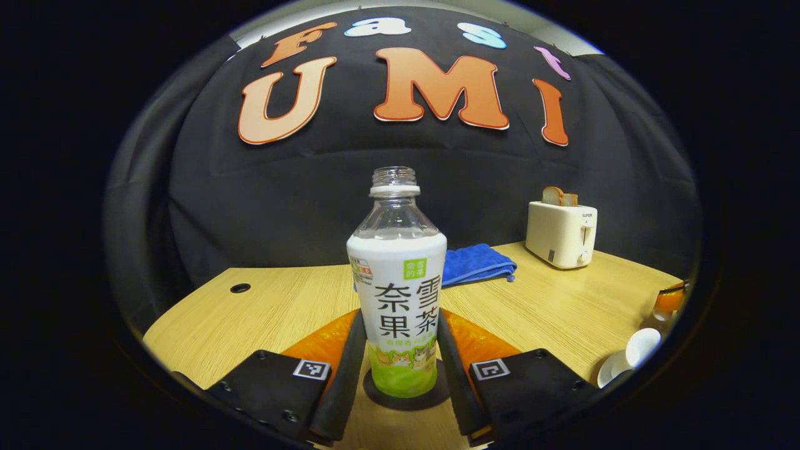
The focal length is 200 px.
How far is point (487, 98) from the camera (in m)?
0.440
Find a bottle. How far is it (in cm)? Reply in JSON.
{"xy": [395, 242], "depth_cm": 10.1}
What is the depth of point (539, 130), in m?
0.476
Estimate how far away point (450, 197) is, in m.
0.512
